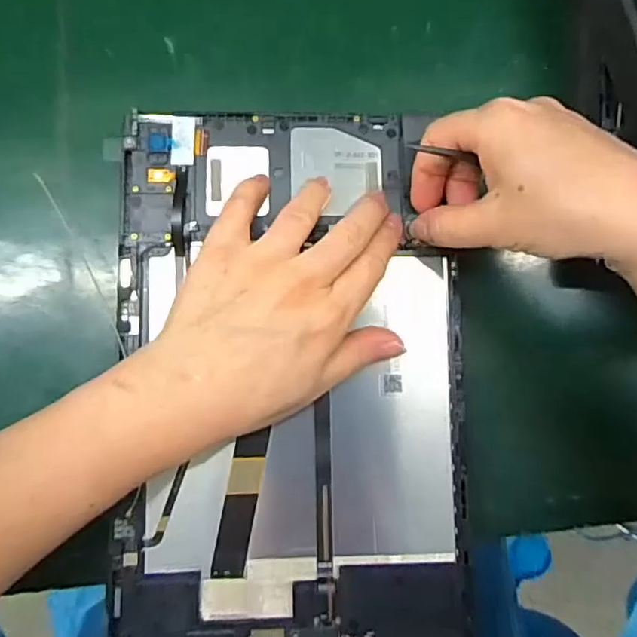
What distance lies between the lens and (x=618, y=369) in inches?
11.15

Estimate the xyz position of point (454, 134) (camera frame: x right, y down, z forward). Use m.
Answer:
(0.054, -0.073, 0.221)

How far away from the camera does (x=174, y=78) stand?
27.3 centimetres

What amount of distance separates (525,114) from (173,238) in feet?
0.490

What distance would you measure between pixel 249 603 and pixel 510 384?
15.8cm

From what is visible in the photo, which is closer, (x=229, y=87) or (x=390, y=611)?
(x=390, y=611)

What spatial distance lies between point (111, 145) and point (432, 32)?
174 mm

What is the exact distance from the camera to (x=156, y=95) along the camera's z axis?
269 mm

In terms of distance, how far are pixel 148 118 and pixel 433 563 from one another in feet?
0.750

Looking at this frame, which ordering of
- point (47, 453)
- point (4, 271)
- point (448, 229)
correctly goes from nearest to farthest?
1. point (47, 453)
2. point (448, 229)
3. point (4, 271)

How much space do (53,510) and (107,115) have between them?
0.175 m

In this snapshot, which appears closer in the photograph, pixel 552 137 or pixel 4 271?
pixel 552 137

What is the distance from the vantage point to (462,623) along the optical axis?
251mm

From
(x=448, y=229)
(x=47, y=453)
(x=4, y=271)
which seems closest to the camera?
(x=47, y=453)

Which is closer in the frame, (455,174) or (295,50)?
(455,174)

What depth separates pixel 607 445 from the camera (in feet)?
0.940

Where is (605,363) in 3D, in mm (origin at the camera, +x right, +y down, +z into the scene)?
(140, 21, 285)

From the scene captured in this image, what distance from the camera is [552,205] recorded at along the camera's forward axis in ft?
0.635

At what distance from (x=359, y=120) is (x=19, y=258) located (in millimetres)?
174

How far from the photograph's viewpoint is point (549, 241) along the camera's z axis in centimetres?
20.1

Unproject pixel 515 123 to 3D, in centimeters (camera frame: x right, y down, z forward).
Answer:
(7.0, -7.0, 20.1)

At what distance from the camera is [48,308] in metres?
0.266

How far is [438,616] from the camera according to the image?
0.251m
